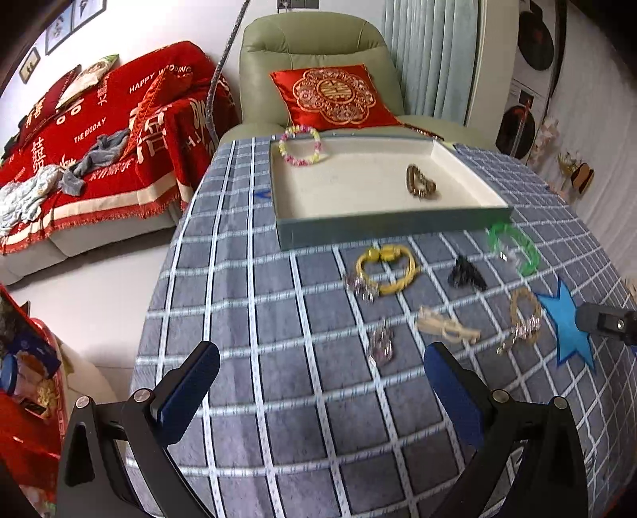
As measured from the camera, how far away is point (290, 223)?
0.199 metres

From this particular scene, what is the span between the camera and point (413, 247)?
0.230m

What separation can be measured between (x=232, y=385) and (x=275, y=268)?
0.105 metres

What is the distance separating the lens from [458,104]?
2.650 ft

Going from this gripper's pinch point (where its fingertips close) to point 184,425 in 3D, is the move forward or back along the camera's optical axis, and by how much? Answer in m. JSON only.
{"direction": "back", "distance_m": 0.065}

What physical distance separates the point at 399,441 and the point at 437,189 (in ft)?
1.011

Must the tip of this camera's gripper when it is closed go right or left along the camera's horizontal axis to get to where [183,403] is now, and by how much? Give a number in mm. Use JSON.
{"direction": "left", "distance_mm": 49}

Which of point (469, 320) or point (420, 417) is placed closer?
point (420, 417)

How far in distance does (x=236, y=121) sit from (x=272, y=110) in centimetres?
47.1

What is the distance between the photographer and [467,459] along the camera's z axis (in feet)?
0.347

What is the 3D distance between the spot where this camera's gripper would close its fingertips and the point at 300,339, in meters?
0.044

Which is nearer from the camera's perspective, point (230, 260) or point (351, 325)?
point (351, 325)

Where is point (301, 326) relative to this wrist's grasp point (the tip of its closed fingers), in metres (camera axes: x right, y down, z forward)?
(-0.015, 0.004, 0.046)

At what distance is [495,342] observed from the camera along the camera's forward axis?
161mm

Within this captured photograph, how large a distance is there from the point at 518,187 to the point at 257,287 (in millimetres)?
505

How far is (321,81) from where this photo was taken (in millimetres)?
726

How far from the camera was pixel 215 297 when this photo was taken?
0.193 metres

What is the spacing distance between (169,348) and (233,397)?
0.067 metres

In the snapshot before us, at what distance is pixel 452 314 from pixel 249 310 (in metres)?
0.165

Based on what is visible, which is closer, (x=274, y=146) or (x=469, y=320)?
(x=469, y=320)

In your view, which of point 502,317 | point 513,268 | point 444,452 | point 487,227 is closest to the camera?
point 444,452

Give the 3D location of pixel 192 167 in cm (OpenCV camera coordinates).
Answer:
(-43.4, -35.4, 69.0)

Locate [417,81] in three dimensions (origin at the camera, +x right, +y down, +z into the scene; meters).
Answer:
(0.497, -0.993, 0.920)

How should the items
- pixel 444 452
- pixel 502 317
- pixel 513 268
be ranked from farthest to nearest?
pixel 513 268 → pixel 502 317 → pixel 444 452

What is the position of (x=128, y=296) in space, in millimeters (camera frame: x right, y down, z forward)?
(-849, 104, 833)

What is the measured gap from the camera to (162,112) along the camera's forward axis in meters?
0.534

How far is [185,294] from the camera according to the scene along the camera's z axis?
7.62 inches
